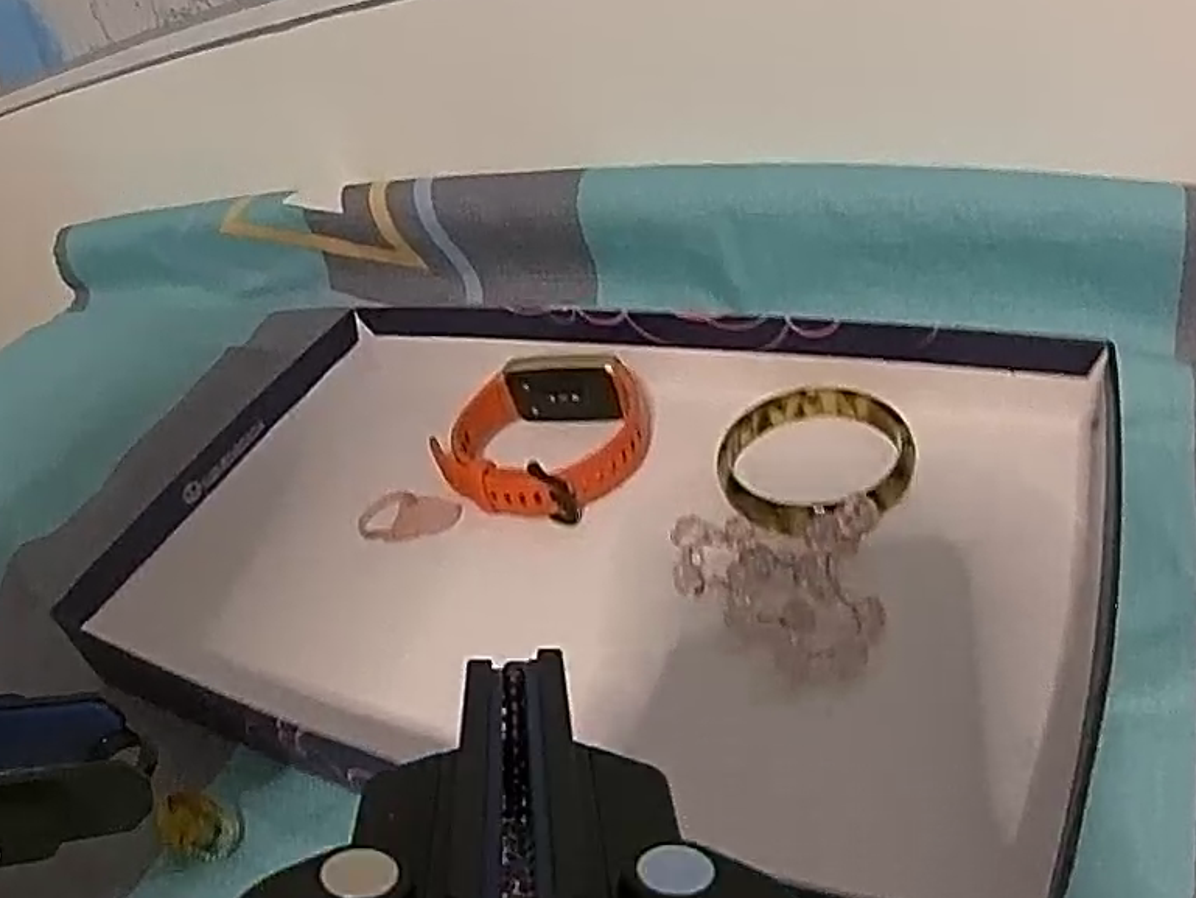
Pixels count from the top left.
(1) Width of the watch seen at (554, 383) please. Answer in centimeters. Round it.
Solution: 7 cm.
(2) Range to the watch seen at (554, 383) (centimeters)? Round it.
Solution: 33 cm.
